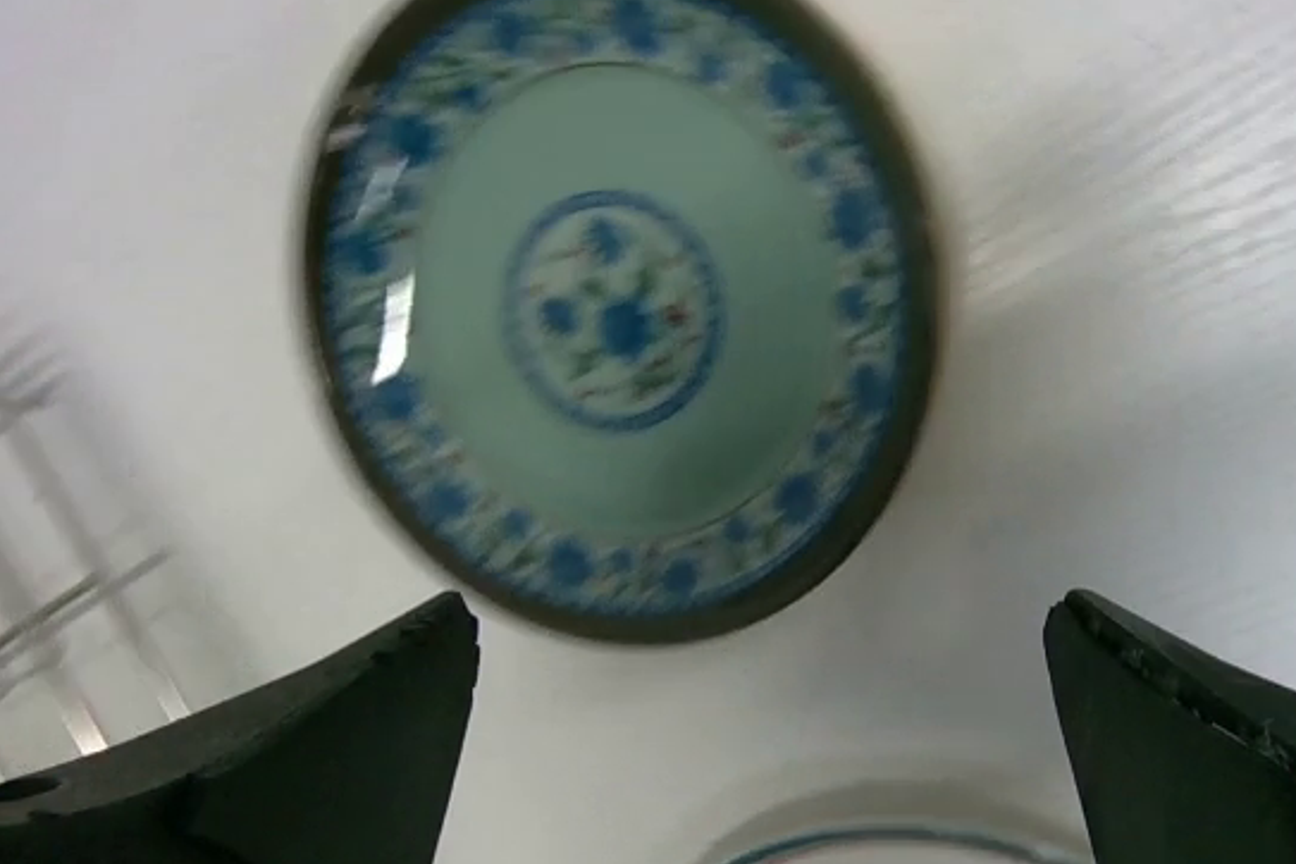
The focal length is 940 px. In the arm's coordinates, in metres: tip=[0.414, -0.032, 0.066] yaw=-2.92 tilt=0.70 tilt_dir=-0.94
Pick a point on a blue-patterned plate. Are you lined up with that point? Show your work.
Blue-patterned plate: at (619, 256)
Spot straight below the gripper: (836, 527)
Gap right in the image ~ -0.051 m
Gap up in the image ~ 0.056 m
Image right, in the arm's axes = (cos(yaw), sin(yaw)) = (cos(-2.92), sin(-2.92)) = (-0.976, -0.220)
Image up, in the arm's axes = (-sin(yaw), cos(yaw)) = (0.220, -0.976)
Move = gap right * image right + gap up * image up = -0.051 * (-0.976, -0.220) + 0.056 * (0.220, -0.976) = (0.062, -0.043) m
Target = tip + move = (0.414, -0.032) + (0.062, -0.043) = (0.476, -0.075) m
Distance to move = sqrt(0.062**2 + (-0.043)**2) = 0.075 m
Lined up (within 0.02 m)? 0.075 >= 0.02, so no
